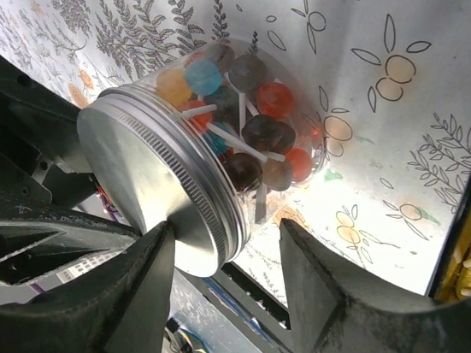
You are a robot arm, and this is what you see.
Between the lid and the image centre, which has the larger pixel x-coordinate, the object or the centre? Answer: The centre.
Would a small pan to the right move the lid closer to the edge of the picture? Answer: Yes.
